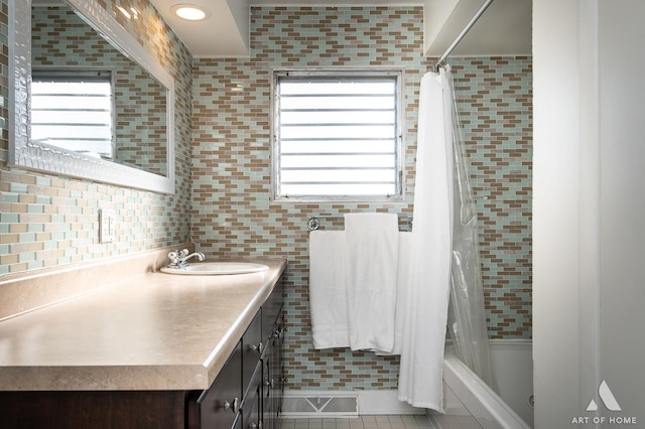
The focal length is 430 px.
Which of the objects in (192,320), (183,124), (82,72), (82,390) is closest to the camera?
(82,390)

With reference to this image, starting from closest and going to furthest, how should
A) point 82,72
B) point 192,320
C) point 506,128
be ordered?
point 192,320
point 82,72
point 506,128

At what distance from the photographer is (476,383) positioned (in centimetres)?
203

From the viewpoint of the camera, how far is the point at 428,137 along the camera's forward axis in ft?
7.84

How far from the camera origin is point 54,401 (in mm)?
745

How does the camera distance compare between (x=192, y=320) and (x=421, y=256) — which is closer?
(x=192, y=320)

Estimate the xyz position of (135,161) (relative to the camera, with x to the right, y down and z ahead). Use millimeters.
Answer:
(-800, -227, 1831)

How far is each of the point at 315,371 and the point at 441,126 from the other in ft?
5.47

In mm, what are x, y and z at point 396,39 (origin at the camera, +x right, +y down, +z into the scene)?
(467, -1103, 2697)

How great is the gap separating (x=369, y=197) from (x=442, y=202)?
0.53 meters

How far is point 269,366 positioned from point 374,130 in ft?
5.29

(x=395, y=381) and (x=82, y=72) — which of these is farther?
(x=395, y=381)

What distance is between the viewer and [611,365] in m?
1.04

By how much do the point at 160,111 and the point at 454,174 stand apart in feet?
5.20

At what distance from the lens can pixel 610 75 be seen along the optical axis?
41.1 inches

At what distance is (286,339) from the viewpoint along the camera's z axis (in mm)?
2701

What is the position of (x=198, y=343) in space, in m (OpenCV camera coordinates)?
(-0.25, 0.26, 0.85)

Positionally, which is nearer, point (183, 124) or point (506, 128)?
point (506, 128)

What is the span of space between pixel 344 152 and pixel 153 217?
4.11 ft

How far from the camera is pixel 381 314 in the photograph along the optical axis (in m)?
2.54

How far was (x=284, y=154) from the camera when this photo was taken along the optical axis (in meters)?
2.79

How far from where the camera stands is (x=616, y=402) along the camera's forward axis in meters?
1.02

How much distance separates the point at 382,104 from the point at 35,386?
2.44m
